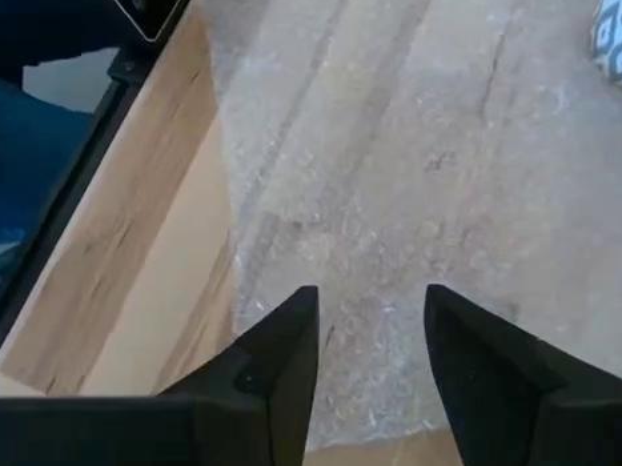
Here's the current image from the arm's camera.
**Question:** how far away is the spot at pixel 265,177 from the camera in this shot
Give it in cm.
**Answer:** Approximately 22.5 cm.

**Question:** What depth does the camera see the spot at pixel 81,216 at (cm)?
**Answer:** Close to 23.6 cm.

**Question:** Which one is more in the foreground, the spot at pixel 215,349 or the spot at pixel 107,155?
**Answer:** The spot at pixel 215,349, it seems.

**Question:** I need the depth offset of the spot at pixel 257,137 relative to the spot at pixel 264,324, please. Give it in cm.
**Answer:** That's about 15.2 cm.

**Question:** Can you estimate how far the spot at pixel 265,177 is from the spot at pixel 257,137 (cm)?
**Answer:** My estimate is 2.4 cm.

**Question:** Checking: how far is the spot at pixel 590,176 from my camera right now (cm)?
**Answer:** I'd estimate 19.7 cm.

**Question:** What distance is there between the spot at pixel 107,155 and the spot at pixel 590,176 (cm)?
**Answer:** Looks like 25.1 cm.

